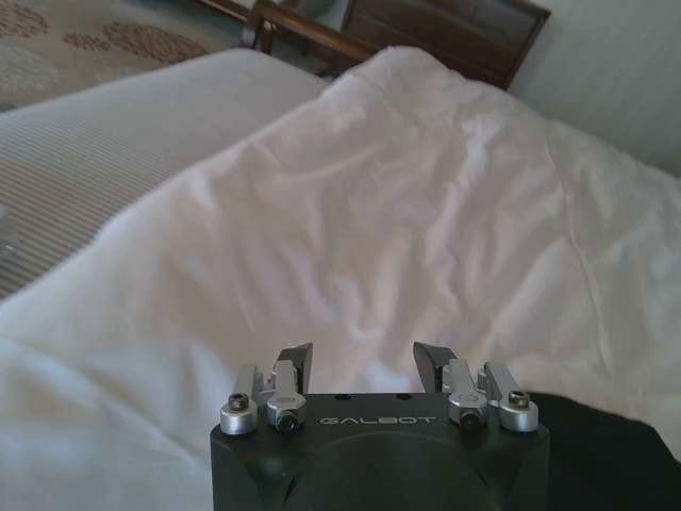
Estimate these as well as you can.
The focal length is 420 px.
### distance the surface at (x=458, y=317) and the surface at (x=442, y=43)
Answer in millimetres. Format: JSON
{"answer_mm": 2599}

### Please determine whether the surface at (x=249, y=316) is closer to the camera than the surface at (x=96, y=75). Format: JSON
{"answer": true}

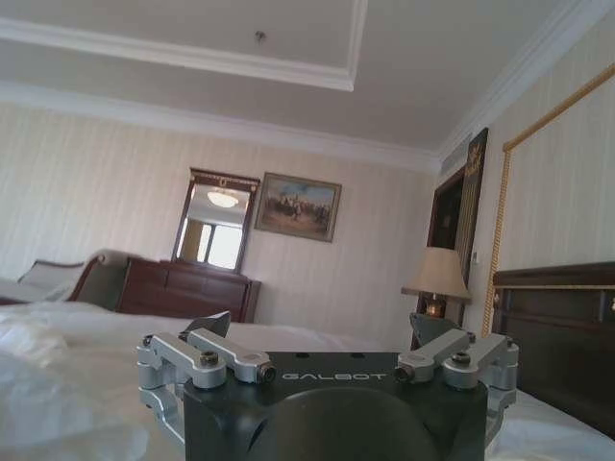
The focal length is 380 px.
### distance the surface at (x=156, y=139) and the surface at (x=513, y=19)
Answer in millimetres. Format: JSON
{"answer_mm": 3284}

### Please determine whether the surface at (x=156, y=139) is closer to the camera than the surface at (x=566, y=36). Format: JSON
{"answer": false}

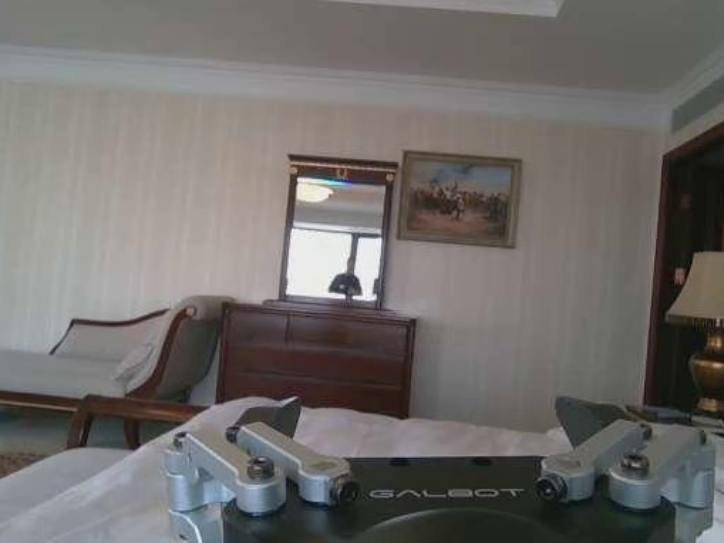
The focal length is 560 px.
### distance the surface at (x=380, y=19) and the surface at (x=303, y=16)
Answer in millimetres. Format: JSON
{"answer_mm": 413}

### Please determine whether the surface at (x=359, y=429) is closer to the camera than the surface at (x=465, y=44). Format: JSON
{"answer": true}

